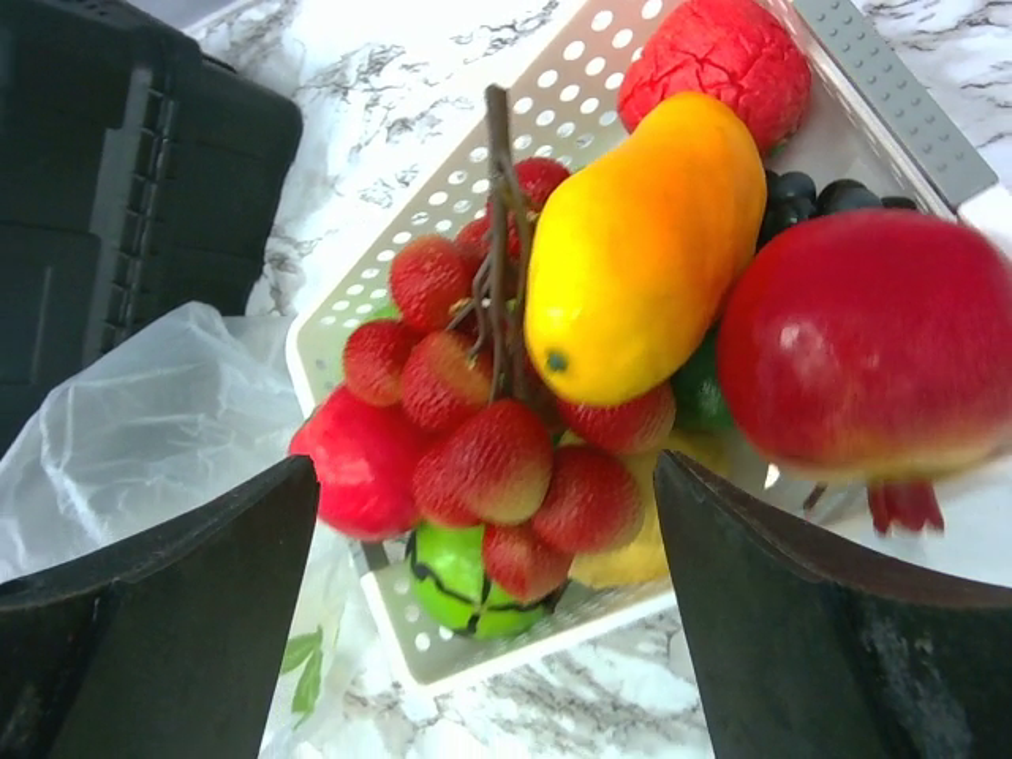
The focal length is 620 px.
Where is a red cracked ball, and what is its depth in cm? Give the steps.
Position in the image: (721, 48)
Edge pixels: (641, 58), (810, 84)
Apparent span = √((810 − 641)² + (84 − 58)²) = 171 px
Actual span ≈ 6.1 cm
Depth = focal length × actual span ÷ apparent span = 620 × 6.1 ÷ 171 = 22.1 cm
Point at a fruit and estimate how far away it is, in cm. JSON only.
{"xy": [630, 280], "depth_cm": 15.6}
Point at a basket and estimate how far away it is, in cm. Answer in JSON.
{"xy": [887, 117], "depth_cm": 16.7}
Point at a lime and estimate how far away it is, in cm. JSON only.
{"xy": [454, 592], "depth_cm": 27.2}
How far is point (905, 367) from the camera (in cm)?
13.6
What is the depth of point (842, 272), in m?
0.143
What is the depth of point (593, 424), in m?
0.203
